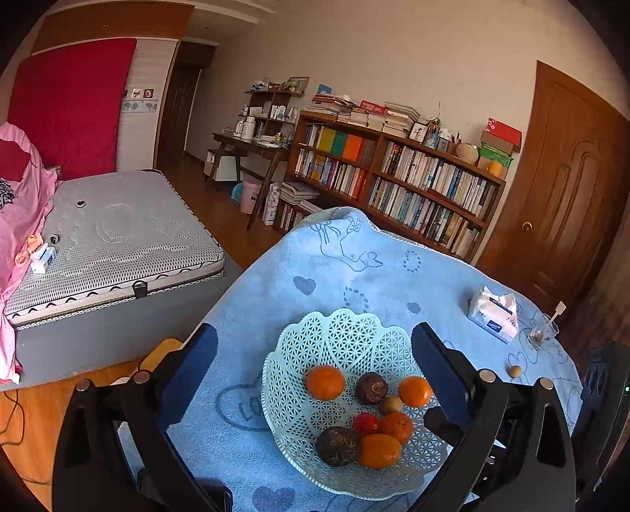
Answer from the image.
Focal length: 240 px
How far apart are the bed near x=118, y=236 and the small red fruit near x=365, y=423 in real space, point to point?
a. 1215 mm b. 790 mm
a.
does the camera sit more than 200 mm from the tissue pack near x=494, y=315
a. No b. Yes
b.
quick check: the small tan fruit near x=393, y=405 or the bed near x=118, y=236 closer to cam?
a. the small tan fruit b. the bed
a.
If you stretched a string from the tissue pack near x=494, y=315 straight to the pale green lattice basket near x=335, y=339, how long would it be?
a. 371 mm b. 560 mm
a.
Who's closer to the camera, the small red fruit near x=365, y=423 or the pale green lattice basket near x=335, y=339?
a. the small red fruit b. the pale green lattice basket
a.
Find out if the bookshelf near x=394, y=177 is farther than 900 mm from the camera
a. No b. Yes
b.
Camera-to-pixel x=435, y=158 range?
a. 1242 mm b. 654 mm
a.
